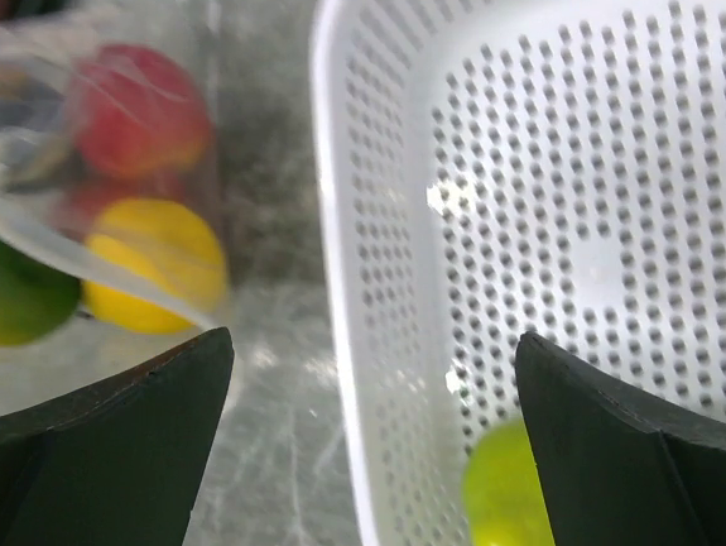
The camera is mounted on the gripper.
Looking through the camera, the green fruit at (18, 297) is about 255 mm away.
Between pixel (104, 56) and pixel (288, 442), the one that comes first in depth is pixel (104, 56).
Given pixel (649, 454) and pixel (518, 85), the farther one from the lens is pixel (518, 85).
